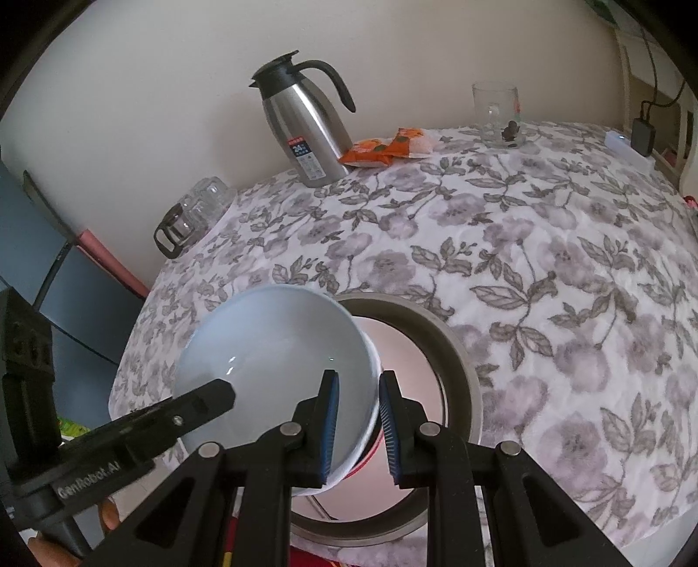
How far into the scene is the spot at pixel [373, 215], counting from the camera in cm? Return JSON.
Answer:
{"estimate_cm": 37.6}
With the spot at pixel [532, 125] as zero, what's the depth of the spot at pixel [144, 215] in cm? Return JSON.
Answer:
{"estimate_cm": 45.9}
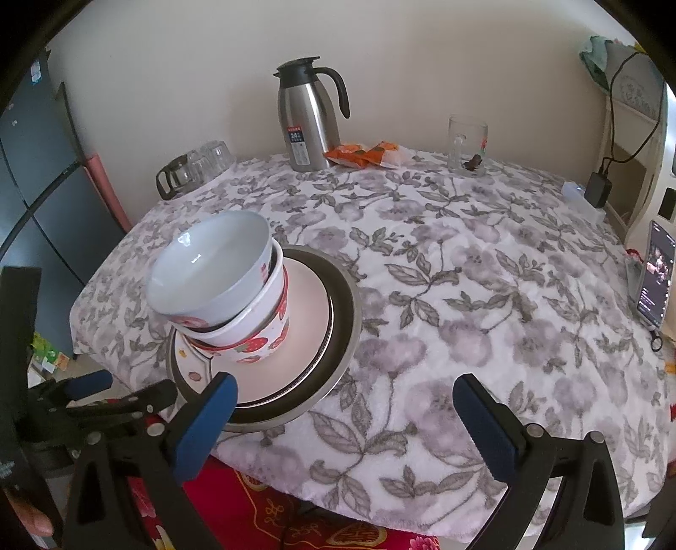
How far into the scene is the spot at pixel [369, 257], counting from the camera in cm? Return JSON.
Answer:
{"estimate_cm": 33.9}
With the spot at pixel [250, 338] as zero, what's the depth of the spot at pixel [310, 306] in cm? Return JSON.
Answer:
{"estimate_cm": 7.3}
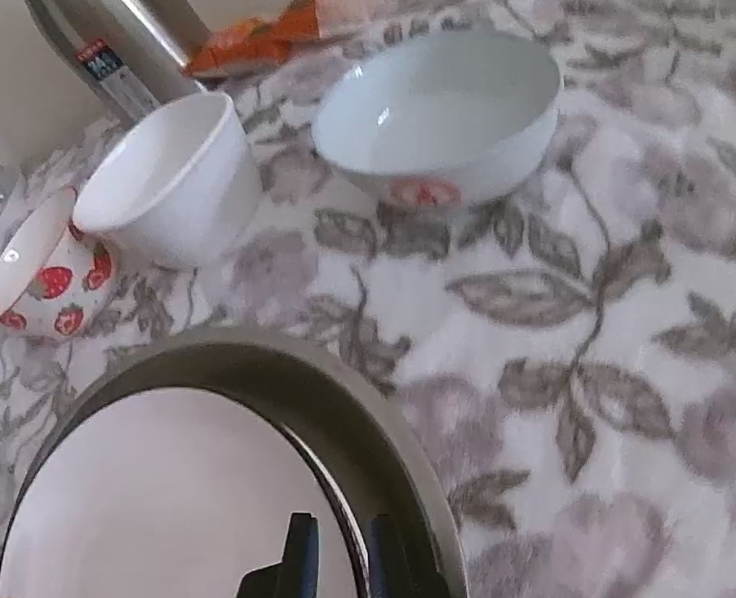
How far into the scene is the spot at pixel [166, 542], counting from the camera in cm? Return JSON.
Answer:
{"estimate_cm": 15.2}
